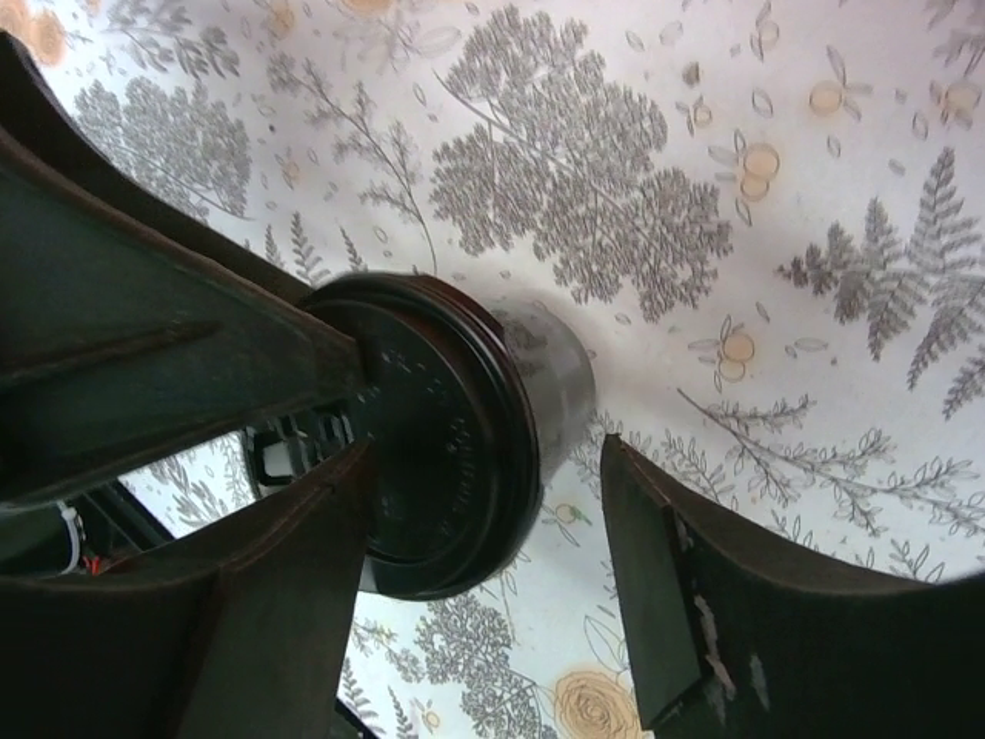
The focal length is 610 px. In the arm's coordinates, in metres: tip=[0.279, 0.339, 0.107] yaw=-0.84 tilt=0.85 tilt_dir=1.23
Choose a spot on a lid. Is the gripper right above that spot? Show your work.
Lid: at (437, 454)
Where the gripper would land: (487, 453)
Gap right in the picture ~ -0.006 m
Gap up in the picture ~ 0.002 m
Picture right, in the arm's axes = (cos(yaw), sin(yaw)) = (cos(-0.84), sin(-0.84)) = (0.667, -0.745)
Picture up, in the arm's axes = (-sin(yaw), cos(yaw)) = (0.745, 0.667)
Move = gap right * picture right + gap up * picture up = -0.006 * (0.667, -0.745) + 0.002 * (0.745, 0.667) = (-0.003, 0.006) m
Target = tip + move = (0.279, 0.339) + (-0.003, 0.006) = (0.276, 0.345) m
Length of the move = sqrt((-0.003)**2 + 0.006**2) = 0.007 m
Lined up (within 0.02 m)? 0.007 < 0.02, so yes
